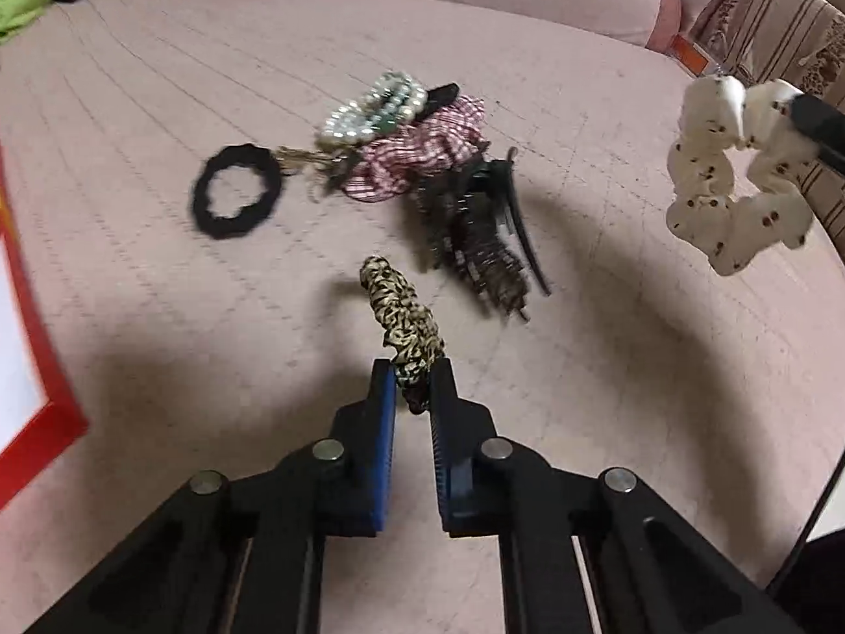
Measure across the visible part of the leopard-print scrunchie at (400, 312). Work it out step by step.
True size: about 1.9 cm
Edges: (383, 339), (435, 321)
Apparent size = sqrt((435 - 383)^2 + (339 - 321)^2) = 55 px
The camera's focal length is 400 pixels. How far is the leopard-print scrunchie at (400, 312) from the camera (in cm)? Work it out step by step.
Depth = focal length * true size / apparent size = 400 * 1.9 / 55 = 13.8 cm
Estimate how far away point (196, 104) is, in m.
0.230
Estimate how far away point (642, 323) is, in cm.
19.7
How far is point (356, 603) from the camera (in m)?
0.100
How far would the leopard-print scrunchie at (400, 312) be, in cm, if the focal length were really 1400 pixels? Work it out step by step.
Depth = focal length * true size / apparent size = 1400 * 1.9 / 55 = 48.4 cm
